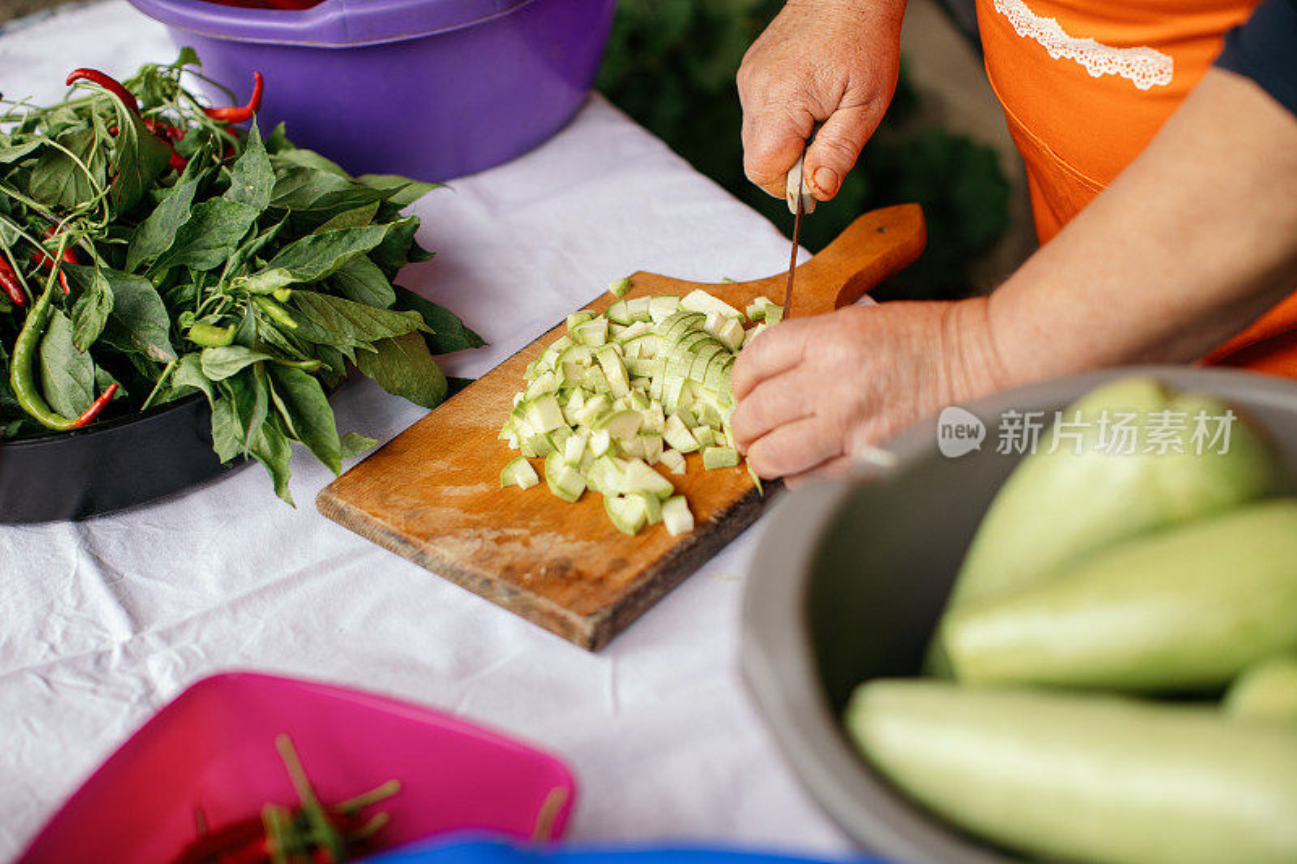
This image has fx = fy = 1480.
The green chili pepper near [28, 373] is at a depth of eight hundred eighteen millimetres.
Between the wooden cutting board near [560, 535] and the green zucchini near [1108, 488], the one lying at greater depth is the wooden cutting board.
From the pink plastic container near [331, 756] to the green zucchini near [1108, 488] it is three hundred fifty-three millimetres.
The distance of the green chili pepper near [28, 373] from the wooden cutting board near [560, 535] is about three hundred seven millimetres.
